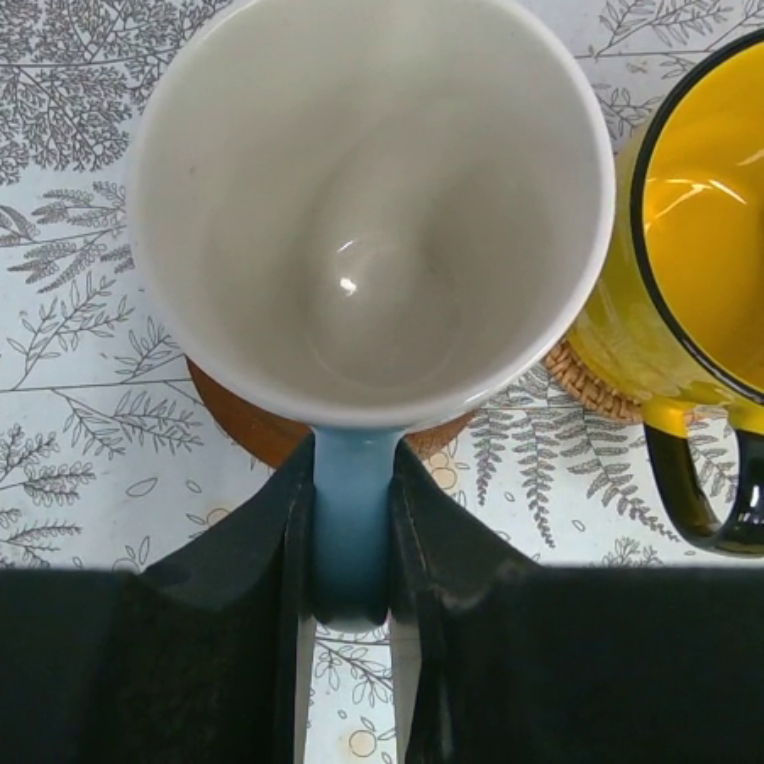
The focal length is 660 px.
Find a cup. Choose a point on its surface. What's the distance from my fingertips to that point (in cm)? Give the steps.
Where the fingertips would meet: at (351, 449), depth ≈ 14.9 cm
Cup: at (370, 183), depth ≈ 15.7 cm
Ahead = object depth - fingertip depth = 15.7 - 14.9 = 0.8 cm
Right of the fingertips ≈ 0.4 cm
Down from the fingertips ≈ -6.2 cm
Straight-line distance = sqrt(ahead^2 + right^2 + down^2) = sqrt(0.8^2 + 0.4^2 + (-6.2)^2) = 6.3 cm
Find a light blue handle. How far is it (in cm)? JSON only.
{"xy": [354, 459], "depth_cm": 11.4}
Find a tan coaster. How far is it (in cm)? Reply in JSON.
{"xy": [268, 434], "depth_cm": 21.7}
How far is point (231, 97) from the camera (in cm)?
12.3
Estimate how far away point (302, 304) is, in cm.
16.9
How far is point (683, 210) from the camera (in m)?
0.22
